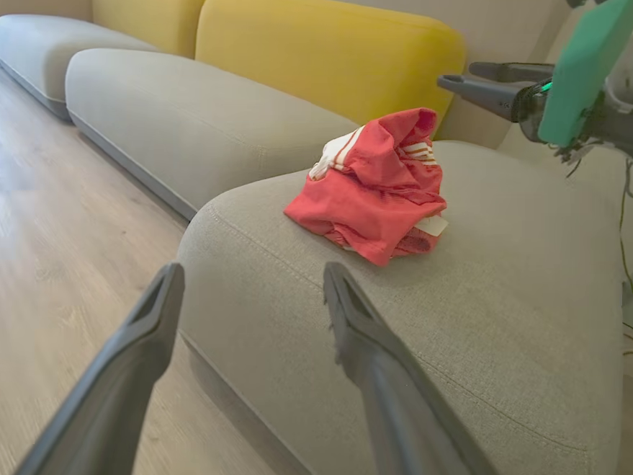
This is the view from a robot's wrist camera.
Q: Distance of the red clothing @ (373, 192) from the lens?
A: 41.4 centimeters
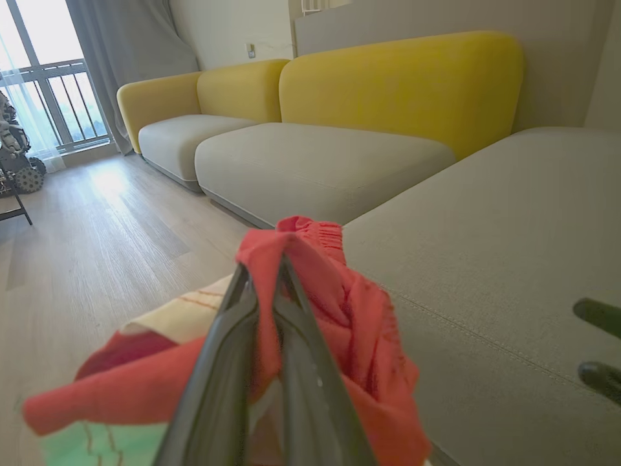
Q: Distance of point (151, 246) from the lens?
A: 141.5 centimeters
